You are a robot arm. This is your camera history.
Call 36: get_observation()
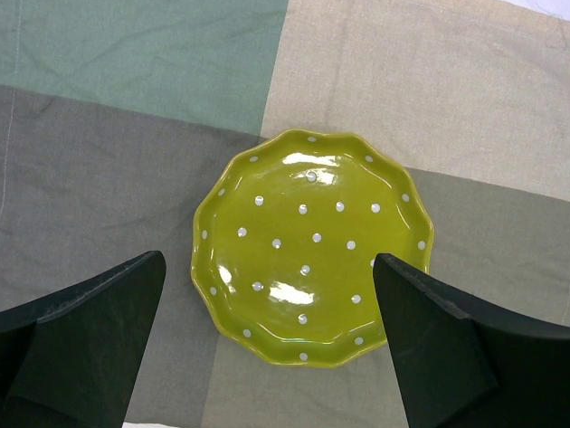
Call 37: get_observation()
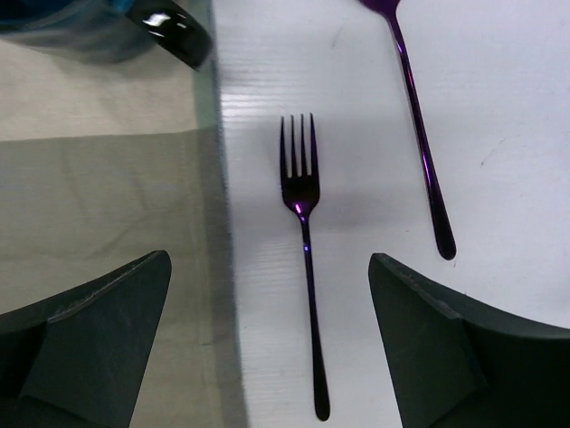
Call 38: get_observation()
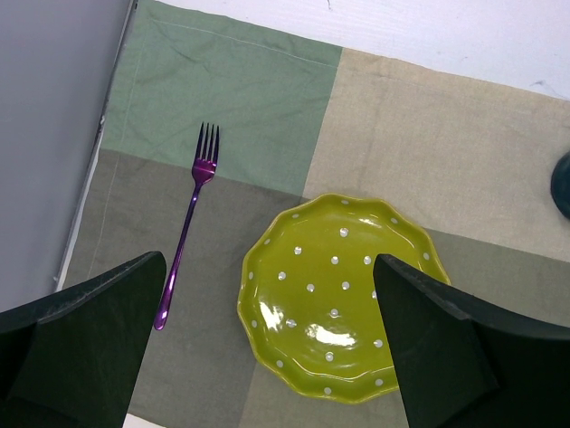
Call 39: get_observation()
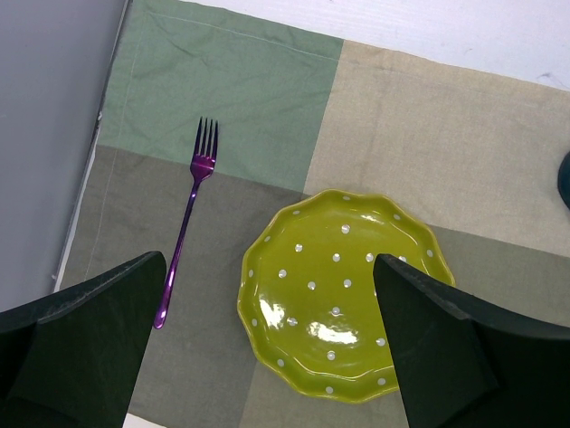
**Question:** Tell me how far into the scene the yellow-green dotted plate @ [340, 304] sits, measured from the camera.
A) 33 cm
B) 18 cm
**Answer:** A) 33 cm

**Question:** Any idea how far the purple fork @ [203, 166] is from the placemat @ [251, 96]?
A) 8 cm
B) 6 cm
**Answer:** A) 8 cm

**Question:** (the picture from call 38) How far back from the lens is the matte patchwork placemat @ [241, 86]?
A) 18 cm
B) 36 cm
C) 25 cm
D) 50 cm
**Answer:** B) 36 cm

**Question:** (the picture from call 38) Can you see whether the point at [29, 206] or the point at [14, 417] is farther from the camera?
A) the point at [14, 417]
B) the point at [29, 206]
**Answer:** B) the point at [29, 206]

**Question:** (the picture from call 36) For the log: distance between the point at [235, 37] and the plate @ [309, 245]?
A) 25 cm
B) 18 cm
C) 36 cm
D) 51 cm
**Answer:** B) 18 cm

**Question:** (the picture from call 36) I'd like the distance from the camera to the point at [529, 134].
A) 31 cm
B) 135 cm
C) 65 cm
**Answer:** A) 31 cm

